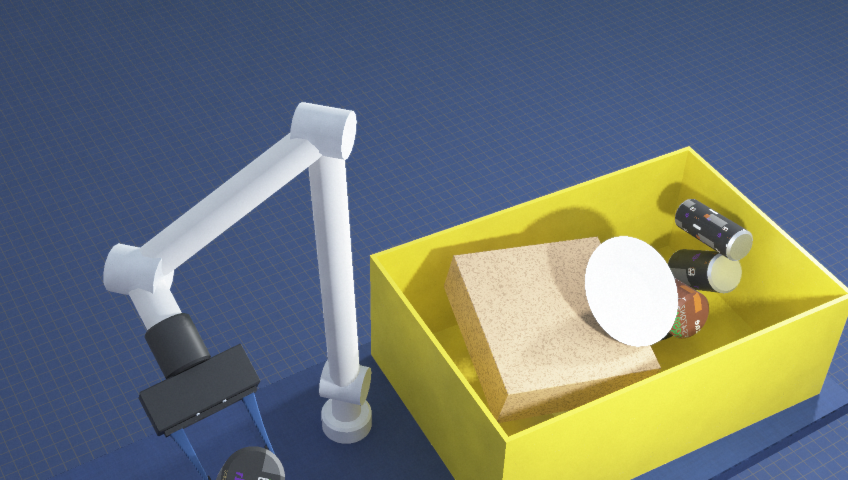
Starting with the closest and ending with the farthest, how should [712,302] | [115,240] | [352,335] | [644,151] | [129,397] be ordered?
[352,335], [712,302], [129,397], [115,240], [644,151]

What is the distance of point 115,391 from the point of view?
2869 millimetres

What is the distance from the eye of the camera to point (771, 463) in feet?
9.024

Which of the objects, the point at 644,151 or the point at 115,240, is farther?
the point at 644,151

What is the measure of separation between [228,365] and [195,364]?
0.125 feet

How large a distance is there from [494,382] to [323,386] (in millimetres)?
251

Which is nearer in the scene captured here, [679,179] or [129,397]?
[679,179]

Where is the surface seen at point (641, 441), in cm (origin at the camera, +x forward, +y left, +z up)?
(174.6, -31.3, -29.0)

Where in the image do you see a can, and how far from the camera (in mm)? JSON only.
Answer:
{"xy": [714, 229], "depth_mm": 1908}

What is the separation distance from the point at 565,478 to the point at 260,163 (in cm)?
64.5

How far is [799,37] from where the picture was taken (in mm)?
4083

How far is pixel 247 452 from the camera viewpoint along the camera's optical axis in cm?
135.2

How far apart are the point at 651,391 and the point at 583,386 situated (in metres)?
0.111

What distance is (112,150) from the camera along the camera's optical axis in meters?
3.551

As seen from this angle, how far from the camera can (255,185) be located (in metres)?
1.412

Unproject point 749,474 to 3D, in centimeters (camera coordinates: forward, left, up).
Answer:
(272.6, -73.2, -52.7)

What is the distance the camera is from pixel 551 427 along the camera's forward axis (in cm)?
160.2

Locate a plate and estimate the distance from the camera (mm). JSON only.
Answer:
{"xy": [631, 291], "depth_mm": 1823}

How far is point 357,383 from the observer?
5.799 ft
